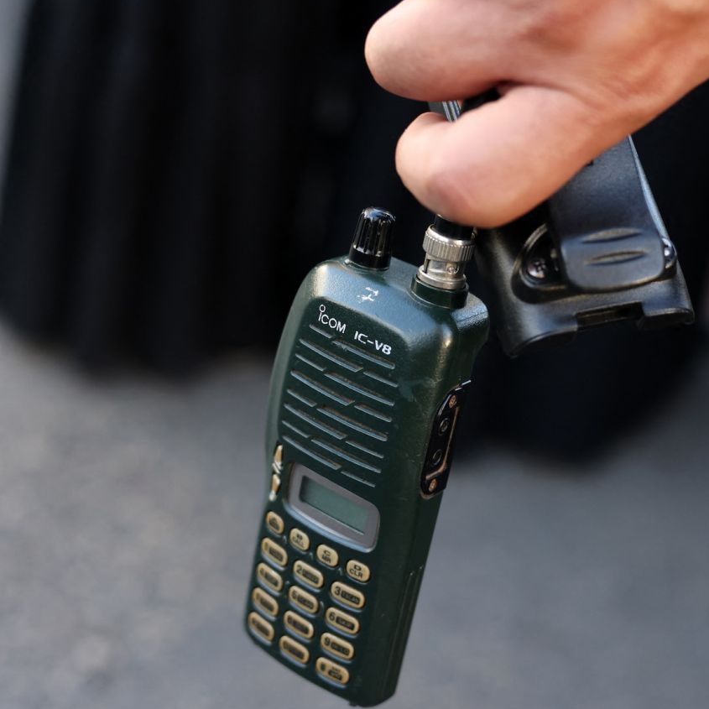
Query: In the real world, how long is the walkie-talkie?
Result: Around 15.1 cm
Query: The walkie-talkie — how wide is it in reality?
Result: Around 5.9 cm
Query: What's the range from the camera to the walkie-talkie?
Result: Around 58.0 cm
